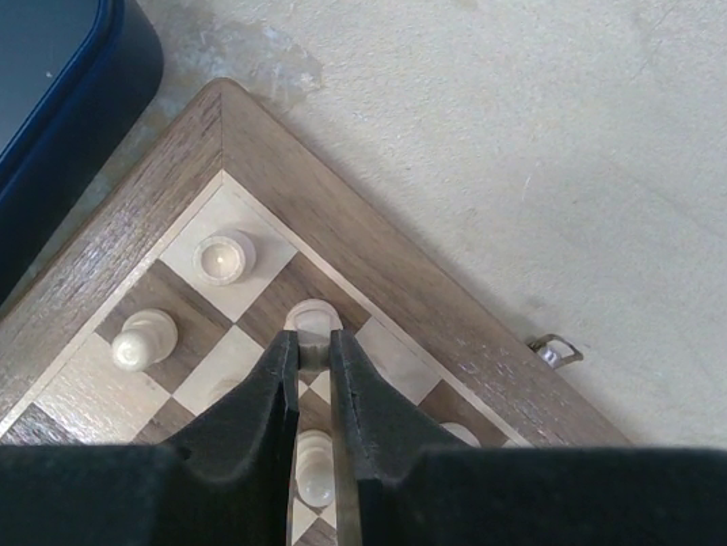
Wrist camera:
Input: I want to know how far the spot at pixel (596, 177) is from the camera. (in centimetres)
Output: 22.0
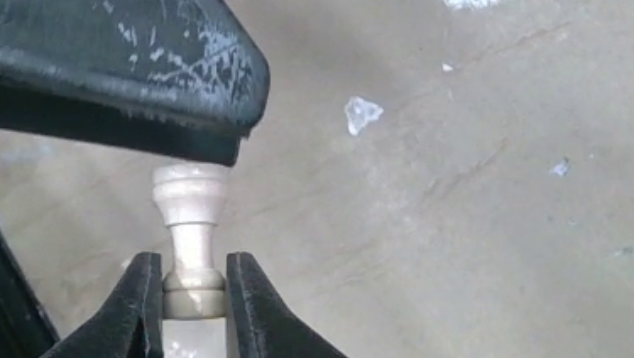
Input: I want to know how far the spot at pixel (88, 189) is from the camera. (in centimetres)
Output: 35.9
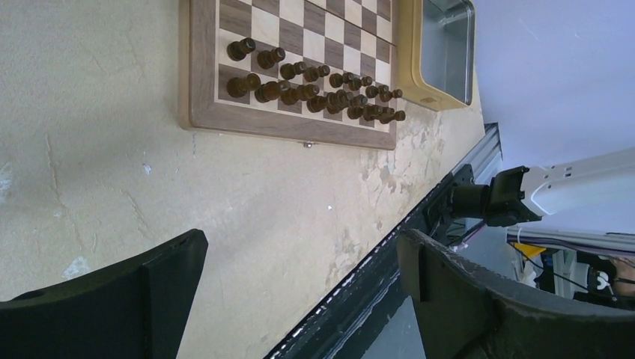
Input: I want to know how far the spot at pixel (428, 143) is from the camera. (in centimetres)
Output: 56.9
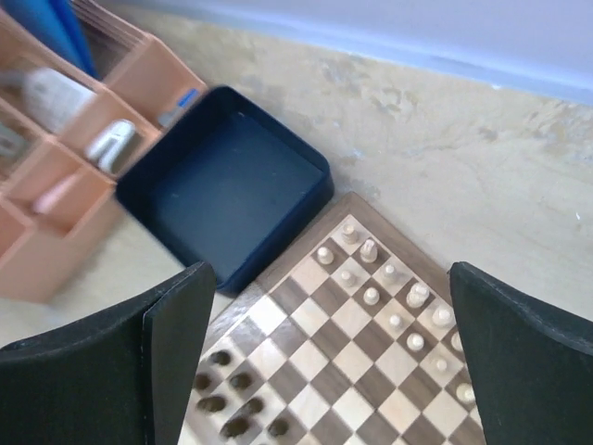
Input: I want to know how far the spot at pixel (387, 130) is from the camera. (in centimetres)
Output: 48.9
